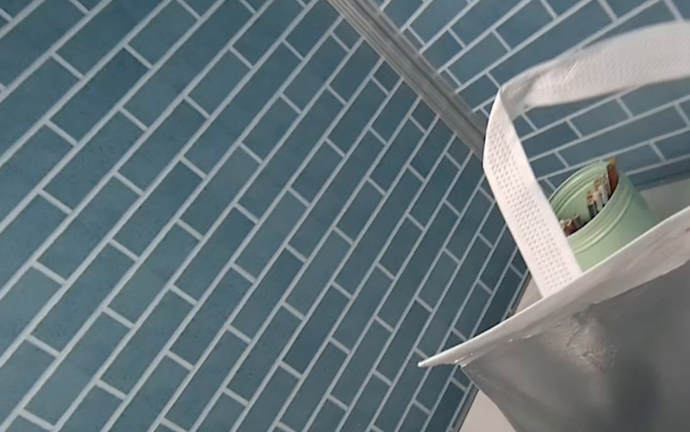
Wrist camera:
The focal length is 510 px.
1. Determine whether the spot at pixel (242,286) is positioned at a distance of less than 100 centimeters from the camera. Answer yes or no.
yes
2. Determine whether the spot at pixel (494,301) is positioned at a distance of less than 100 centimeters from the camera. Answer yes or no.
yes
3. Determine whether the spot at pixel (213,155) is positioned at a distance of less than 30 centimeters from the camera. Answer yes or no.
no
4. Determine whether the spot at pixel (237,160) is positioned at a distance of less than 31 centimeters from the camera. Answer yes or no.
no
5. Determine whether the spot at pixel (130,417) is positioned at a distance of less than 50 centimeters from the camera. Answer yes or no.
no
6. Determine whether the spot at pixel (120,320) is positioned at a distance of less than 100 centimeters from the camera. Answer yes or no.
yes
